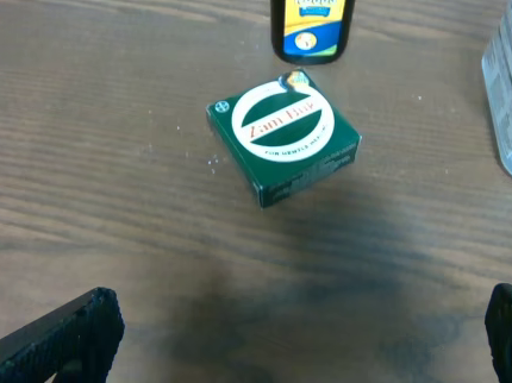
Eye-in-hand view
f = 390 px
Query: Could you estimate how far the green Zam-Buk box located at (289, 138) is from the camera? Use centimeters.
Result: The green Zam-Buk box located at (289, 138) sits about 20.9 centimeters away.
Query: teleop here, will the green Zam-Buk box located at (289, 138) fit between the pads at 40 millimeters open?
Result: no
